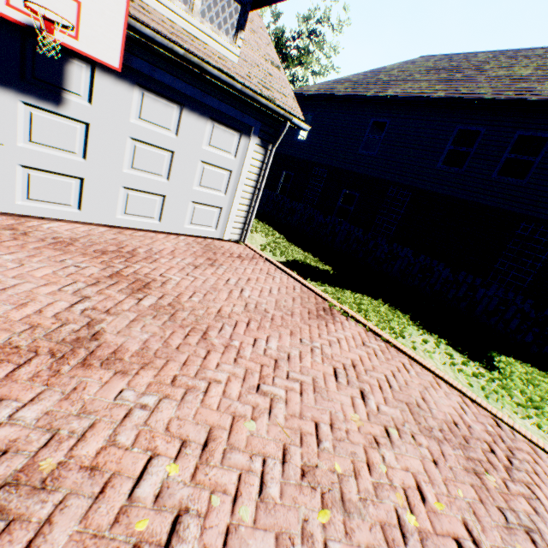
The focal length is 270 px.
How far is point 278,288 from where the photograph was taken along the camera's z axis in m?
5.76

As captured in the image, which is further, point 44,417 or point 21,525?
point 44,417

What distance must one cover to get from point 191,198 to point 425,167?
33.8ft

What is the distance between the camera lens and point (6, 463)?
5.51ft

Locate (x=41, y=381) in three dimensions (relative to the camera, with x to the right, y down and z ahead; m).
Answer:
(-1.89, 0.87, 2.22)

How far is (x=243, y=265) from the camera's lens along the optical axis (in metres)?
6.32

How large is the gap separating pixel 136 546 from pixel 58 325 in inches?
85.4

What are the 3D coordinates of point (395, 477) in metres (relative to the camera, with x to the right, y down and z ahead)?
(1.12, 1.88, 2.53)

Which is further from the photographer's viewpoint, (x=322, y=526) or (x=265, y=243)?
(x=265, y=243)

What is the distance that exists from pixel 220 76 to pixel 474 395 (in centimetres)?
709

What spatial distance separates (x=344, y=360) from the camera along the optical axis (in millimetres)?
4082

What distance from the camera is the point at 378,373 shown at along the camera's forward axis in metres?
4.05

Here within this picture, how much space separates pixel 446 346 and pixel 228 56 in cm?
753

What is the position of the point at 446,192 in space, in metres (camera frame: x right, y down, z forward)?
(7.01, -3.32, 11.12)

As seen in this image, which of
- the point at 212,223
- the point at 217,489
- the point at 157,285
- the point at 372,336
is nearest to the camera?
the point at 217,489

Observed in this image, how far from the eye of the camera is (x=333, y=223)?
37.6 ft

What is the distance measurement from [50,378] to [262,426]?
1.86m

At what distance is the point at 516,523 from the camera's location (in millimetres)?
2527

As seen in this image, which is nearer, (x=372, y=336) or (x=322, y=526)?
(x=322, y=526)

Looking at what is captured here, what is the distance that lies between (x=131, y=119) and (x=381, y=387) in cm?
614

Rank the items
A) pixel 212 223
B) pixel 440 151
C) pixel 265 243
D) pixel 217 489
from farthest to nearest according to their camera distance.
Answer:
pixel 440 151, pixel 265 243, pixel 212 223, pixel 217 489

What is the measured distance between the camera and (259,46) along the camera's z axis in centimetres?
721

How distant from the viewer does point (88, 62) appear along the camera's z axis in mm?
4359
